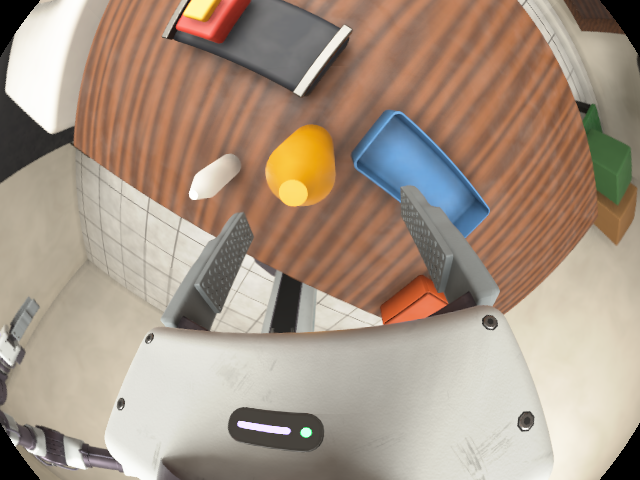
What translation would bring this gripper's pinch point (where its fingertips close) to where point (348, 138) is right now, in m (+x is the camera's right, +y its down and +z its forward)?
(0.038, -0.120, 0.134)

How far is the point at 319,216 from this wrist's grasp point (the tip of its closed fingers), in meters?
0.208

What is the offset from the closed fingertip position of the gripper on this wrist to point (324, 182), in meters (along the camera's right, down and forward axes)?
(0.002, -0.027, 0.026)

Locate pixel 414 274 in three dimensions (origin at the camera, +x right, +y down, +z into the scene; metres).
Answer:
(0.192, 0.070, 0.420)

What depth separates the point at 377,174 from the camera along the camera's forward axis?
0.303 meters

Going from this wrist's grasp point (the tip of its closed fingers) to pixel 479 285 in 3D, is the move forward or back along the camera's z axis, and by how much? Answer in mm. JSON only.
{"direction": "back", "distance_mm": 86}

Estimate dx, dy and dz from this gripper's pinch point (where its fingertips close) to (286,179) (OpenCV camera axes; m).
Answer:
(-0.024, -0.023, -0.001)

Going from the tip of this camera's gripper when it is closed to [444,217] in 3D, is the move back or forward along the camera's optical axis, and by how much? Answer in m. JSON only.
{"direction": "back", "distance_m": 0.051}

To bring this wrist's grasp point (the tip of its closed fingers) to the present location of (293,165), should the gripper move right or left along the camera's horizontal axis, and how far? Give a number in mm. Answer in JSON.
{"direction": "left", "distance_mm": 20}

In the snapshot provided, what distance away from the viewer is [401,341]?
0.134ft

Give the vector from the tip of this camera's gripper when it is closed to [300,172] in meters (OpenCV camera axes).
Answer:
(-0.015, -0.029, 0.004)

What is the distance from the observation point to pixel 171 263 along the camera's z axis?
1560 millimetres

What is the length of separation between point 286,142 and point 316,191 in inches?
1.88

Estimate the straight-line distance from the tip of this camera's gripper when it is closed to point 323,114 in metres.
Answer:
0.188

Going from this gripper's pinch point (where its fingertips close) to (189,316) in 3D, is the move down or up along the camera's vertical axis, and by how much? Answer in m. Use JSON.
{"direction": "down", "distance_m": 0.052}

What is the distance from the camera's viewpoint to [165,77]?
0.214 meters

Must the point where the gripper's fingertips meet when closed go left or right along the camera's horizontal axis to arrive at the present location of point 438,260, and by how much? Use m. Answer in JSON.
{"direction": "right", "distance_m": 0.048}

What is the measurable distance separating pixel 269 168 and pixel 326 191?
5.1 centimetres

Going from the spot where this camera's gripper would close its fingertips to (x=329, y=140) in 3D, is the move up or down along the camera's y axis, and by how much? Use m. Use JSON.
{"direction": "up", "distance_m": 0.092}

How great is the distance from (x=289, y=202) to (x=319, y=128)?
5.80 inches
